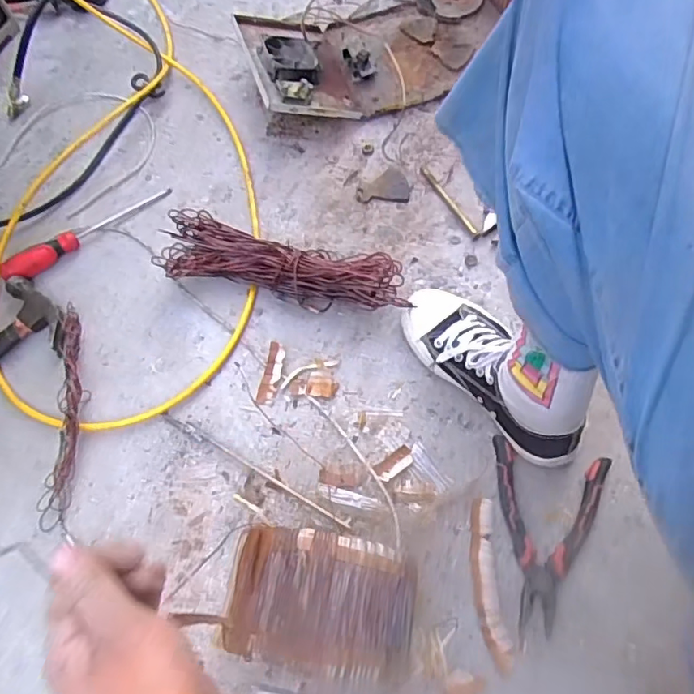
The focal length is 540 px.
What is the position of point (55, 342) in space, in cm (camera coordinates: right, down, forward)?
(-35.0, -0.5, 65.2)

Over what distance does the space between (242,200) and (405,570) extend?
0.54 metres

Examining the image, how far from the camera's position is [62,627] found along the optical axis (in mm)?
261

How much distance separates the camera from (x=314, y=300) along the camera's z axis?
682 millimetres

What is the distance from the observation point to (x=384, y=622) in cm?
43.0

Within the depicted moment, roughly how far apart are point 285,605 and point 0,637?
346 mm

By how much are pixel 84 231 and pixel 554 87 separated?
643mm

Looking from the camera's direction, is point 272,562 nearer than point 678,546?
No

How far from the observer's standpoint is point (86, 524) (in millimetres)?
589

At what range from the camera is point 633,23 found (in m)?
0.27

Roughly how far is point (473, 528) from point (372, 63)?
2.243 feet

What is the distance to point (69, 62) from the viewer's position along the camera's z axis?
889 mm

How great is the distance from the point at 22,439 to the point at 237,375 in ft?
0.83

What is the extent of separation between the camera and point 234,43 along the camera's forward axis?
89.2cm

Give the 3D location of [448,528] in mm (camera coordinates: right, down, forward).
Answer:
(109, 194, 583)

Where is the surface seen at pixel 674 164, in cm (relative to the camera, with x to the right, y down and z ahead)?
(16.9, -9.4, 28.1)

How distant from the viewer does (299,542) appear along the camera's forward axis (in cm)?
42.8

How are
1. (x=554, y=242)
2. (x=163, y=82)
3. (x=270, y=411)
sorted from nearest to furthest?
(x=554, y=242), (x=270, y=411), (x=163, y=82)

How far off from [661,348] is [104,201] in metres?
0.72

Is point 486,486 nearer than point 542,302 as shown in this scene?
No

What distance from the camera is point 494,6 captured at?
900 mm

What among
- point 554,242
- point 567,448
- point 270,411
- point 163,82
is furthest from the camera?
point 163,82

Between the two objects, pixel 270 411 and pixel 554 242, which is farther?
pixel 270 411
